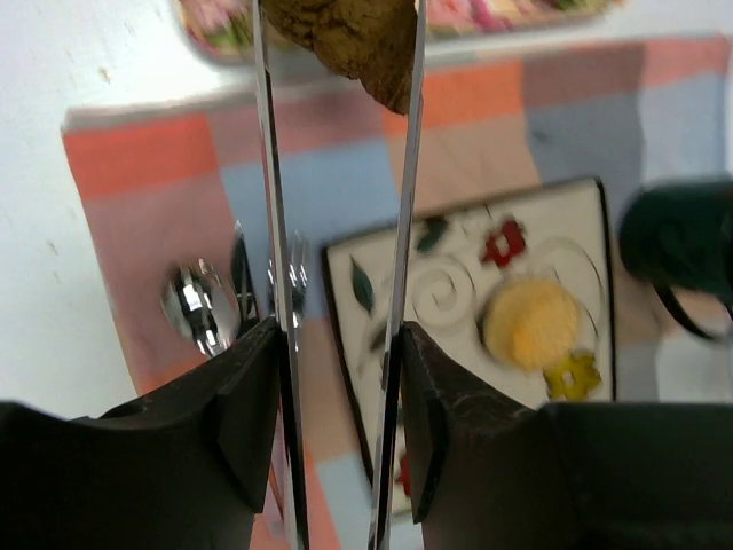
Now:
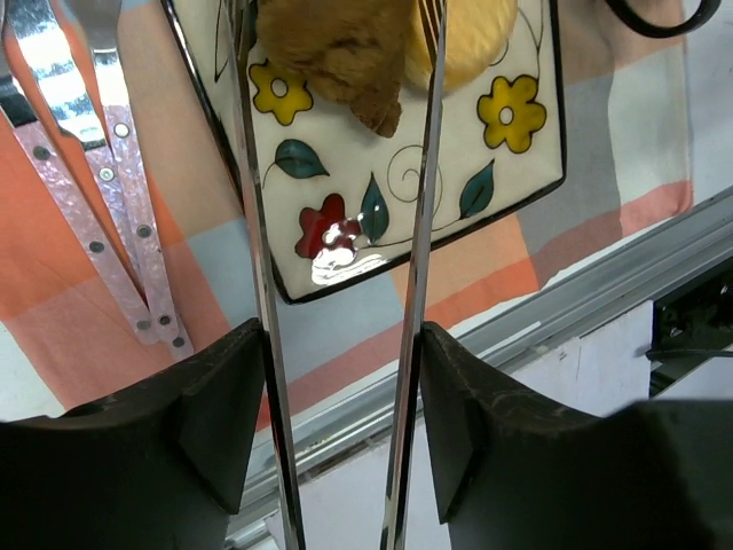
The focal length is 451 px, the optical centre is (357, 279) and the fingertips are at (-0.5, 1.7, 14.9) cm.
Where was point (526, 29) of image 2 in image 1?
[587, 319]
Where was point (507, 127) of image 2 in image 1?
[567, 385]
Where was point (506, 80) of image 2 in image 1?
[568, 352]
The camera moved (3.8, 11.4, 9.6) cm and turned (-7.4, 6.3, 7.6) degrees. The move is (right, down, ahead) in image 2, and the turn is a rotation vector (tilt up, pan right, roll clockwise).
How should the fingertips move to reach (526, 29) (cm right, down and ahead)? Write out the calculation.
Same point in image 1: (587, 319)
Lens distortion: small
With the camera's turn undone = (587, 319) rotated by (7.4, -6.3, -7.6) degrees = (527, 234)
Shift in y = 234 − 29 = 205 px
Pixels from centre = 234 − 279 = -45 px
Depth = (focal length × move down − pixels from centre × move ahead) / shift = (451 × 11.4 − (-45) × 9.6) / 205 = (5141.4 − (-432)) / 205 = 5573.4 / 205 = 27.2 cm
Right of the camera ≈ 10.3 cm
Down from the camera ≈ -15.3 cm
Offset = (right, down, depth) − fingertips = (10.3, -15.3, 27.2) − (-0.5, 1.7, 14.9) = (10.8, -17.0, 12.3) cm
Between the fingers? no
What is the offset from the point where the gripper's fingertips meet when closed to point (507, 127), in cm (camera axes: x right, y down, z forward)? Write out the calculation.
Same point in image 1: (567, 385)
Lens distortion: small
With the camera's turn undone = (567, 385) rotated by (7.4, -6.3, -7.6) degrees = (514, 298)
Shift in y = 298 − 127 = 171 px
Pixels from centre = 298 − 279 = 19 px
Depth = (focal length × move down − pixels from centre × move ahead) / shift = (451 × 11.4 − 19 × 9.6) / 171 = (5141.4 − 182.4) / 171 = 4959 / 171 = 29.0 cm
Right of the camera = (x − centre x) × depth / focal length = (507 − 357) × 29.0 / 451 = 9.6 cm
Down from the camera = (y − centre y) × depth / focal length = (127 − 279) × 29.0 / 451 = -9.8 cm
Offset = (right, down, depth) − fingertips = (9.6, -9.8, 29.0) − (-0.5, 1.7, 14.9) = (10.1, -11.5, 14.1) cm
Between the fingers? no
